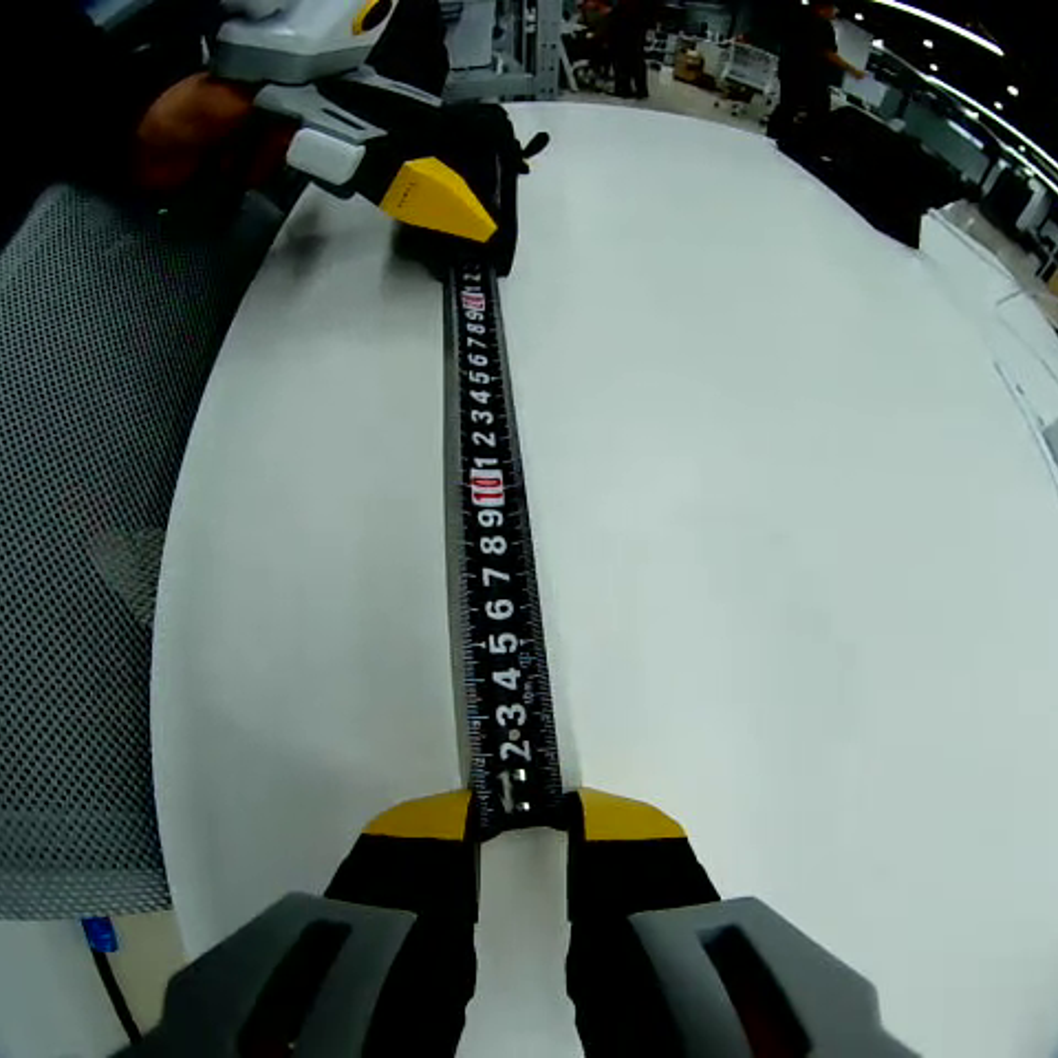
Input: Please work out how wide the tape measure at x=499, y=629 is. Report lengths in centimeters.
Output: Just about 2.2 cm.
